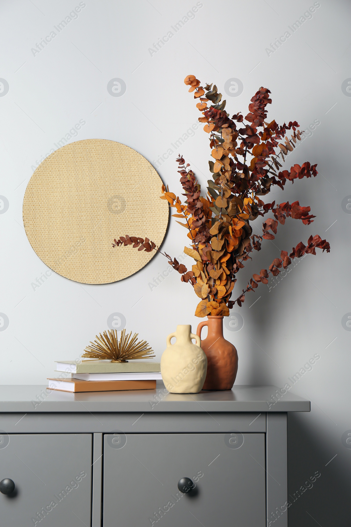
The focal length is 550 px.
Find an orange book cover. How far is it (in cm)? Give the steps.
Location: (99, 385)
Endpoints: (48, 386), (154, 385)
Apparent size = sqrt((154 - 48)^2 + (386 - 385)^2) = 106 px
True size: about 23.4 cm
Distance = focal length * true size / apparent size = 550 * 23.4 / 106 = 121.4 cm
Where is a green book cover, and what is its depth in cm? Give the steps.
Location: (107, 367)
Endpoints: (56, 365), (160, 368)
Apparent size = sqrt((160 - 56)^2 + (368 - 365)^2) = 104 px
True size: about 23.2 cm
Distance = focal length * true size / apparent size = 550 * 23.2 / 104 = 122.7 cm
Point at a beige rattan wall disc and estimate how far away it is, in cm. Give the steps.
Location: (94, 210)
Endpoints: (52, 269), (136, 152)
Apparent size = sqrt((136 - 52)^2 + (269 - 152)^2) = 144 px
True size: about 38.9 cm
Distance = focal length * true size / apparent size = 550 * 38.9 / 144 = 148.6 cm
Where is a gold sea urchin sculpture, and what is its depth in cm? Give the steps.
Location: (118, 348)
Endpoints: (86, 347), (152, 349)
Apparent size = sqrt((152 - 86)^2 + (349 - 347)^2) = 66 px
True size: about 15.5 cm
Distance = focal length * true size / apparent size = 550 * 15.5 / 66 = 129.2 cm
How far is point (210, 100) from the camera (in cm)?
122.1
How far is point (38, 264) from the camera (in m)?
1.486
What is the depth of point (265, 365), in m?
1.461
